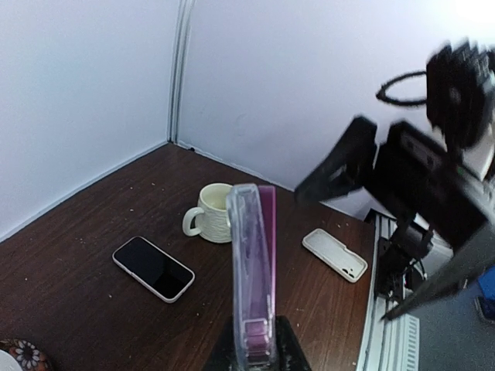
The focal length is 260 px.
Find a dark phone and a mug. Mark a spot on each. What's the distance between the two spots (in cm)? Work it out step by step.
Dark phone: pixel (165, 276), depth ≈ 41.6 cm
Mug: pixel (212, 227), depth ≈ 49.9 cm
Gap across the image ≈ 10.4 cm
Depth gap = 49.9 - 41.6 = 8.3 cm
Total distance = √(gap across the image² + depth gap²) = √(10.4² + 8.3²) = 13.3 cm
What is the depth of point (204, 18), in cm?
65.7
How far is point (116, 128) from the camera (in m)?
0.637
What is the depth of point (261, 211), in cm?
9.0
